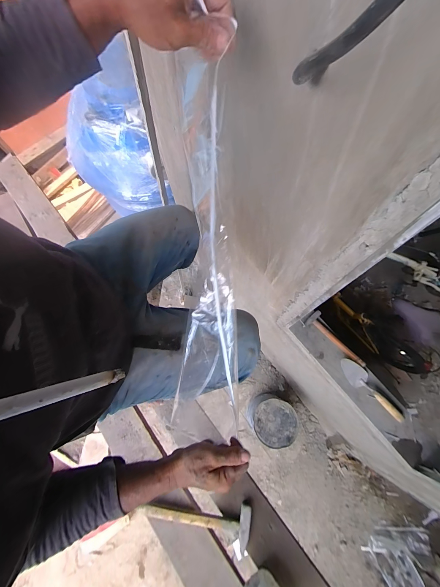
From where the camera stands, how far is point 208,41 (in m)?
0.29

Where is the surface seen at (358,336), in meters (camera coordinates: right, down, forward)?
(0.938, 0.294, 1.682)

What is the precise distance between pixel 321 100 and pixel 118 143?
4.030 feet

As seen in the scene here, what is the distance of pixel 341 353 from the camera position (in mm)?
1008

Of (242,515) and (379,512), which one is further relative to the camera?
(379,512)

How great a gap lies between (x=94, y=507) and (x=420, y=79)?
640 mm

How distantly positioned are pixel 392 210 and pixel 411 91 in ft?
0.46

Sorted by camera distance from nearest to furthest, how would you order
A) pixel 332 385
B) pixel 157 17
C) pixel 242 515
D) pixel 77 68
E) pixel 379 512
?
pixel 157 17
pixel 77 68
pixel 242 515
pixel 332 385
pixel 379 512

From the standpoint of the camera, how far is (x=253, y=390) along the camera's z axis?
6.074 ft

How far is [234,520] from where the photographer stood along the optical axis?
2.090 ft

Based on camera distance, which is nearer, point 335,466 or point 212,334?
point 212,334

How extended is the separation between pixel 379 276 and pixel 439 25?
2.11 m

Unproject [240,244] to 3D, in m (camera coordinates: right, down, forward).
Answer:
(0.074, -0.180, 0.910)

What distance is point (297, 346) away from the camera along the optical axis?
112.0 centimetres

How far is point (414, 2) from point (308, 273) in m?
0.49

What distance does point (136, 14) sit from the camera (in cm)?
26.2

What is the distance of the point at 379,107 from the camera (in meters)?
0.29

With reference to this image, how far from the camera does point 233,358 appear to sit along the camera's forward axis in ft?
1.40

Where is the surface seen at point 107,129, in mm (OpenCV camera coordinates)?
(-553, -807, 1224)

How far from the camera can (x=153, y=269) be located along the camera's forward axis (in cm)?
59.9

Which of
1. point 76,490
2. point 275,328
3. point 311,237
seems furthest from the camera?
point 275,328

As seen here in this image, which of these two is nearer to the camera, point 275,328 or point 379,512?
point 275,328

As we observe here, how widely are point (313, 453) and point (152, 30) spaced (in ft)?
6.98
